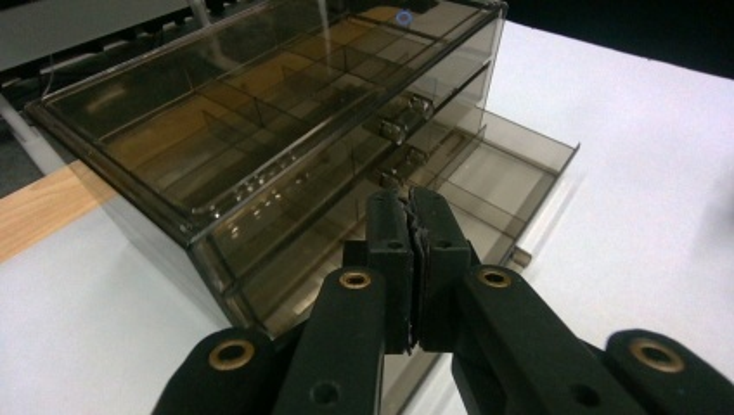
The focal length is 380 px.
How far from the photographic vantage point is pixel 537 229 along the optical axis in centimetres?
24.4

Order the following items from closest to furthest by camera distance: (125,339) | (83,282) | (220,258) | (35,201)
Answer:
(220,258)
(125,339)
(83,282)
(35,201)

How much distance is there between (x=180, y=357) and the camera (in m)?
0.196

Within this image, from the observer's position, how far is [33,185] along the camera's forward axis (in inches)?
12.22

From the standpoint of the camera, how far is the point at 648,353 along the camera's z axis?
0.057 meters

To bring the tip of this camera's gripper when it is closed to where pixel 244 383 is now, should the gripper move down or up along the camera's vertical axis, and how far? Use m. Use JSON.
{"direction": "down", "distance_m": 0.017}

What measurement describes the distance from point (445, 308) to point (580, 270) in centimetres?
18.3

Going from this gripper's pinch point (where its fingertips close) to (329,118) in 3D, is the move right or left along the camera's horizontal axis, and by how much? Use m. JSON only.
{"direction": "left", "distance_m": 0.025}

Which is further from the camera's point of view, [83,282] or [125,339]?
[83,282]

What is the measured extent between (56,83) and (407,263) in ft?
6.403

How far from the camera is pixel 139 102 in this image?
197 mm

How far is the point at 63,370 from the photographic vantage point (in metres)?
0.192

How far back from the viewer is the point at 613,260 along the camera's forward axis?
22.7cm

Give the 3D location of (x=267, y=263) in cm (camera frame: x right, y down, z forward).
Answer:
(-4.1, 2.3, 15.4)

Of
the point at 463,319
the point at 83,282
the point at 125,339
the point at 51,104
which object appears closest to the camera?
the point at 463,319

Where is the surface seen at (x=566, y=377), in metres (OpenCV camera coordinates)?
(0.027, 0.023, 0.050)

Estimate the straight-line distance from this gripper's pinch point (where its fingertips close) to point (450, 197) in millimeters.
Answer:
154

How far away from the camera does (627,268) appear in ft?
0.734

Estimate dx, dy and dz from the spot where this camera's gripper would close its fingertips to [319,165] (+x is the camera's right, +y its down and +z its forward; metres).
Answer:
(-0.029, -0.025, 0.040)

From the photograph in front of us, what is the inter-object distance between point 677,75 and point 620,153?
0.486 feet

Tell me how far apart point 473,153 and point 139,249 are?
244 mm

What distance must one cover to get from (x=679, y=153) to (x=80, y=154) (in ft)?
1.256

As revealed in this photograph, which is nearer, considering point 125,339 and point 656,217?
point 125,339

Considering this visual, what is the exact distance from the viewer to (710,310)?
0.206 m

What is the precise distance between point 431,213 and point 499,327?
35mm

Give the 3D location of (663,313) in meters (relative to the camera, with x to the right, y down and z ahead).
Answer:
(0.163, 0.058, 0.205)
